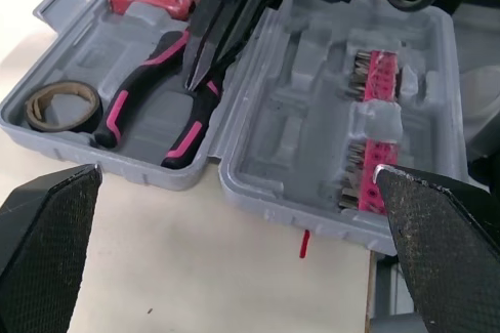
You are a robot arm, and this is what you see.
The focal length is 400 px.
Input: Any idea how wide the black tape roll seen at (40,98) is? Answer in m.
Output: 0.045
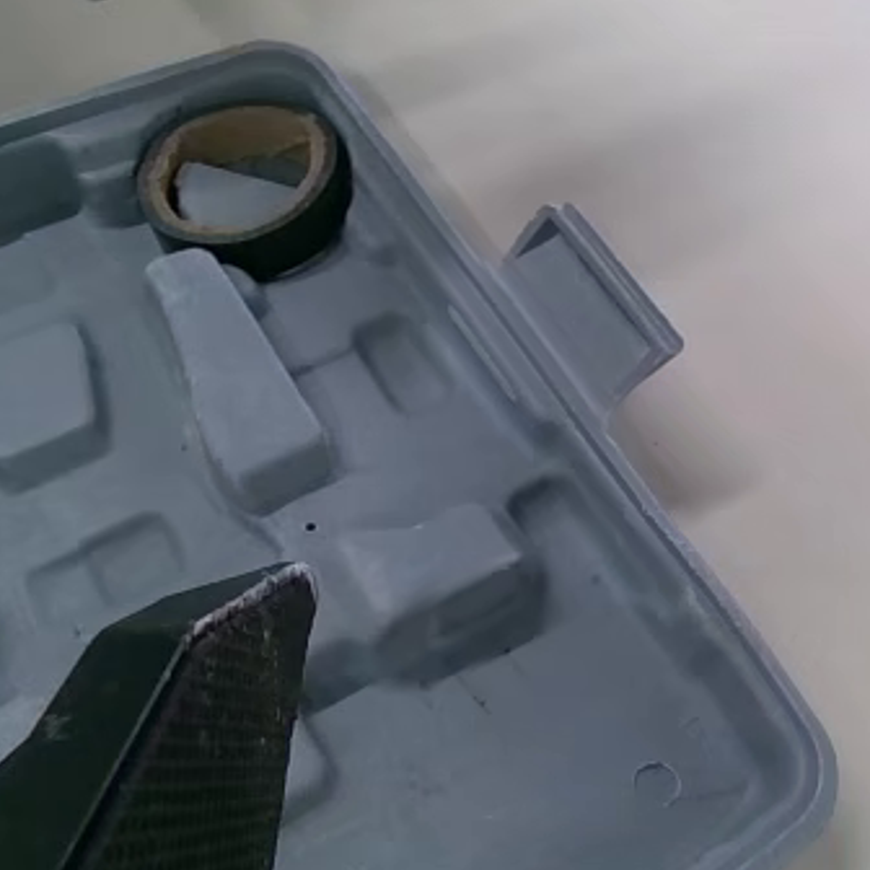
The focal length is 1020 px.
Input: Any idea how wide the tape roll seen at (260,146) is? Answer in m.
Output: 0.043
